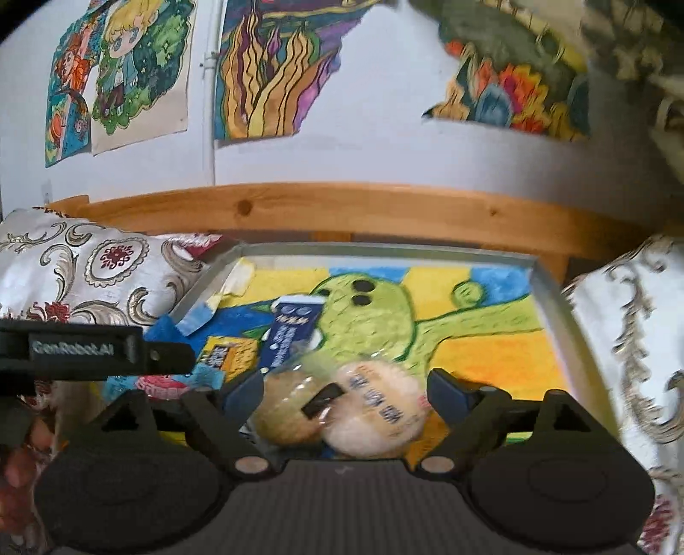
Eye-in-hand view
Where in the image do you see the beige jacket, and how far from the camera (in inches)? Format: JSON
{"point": null, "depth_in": null}
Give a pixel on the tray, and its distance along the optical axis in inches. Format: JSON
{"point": [384, 252], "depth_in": 13}
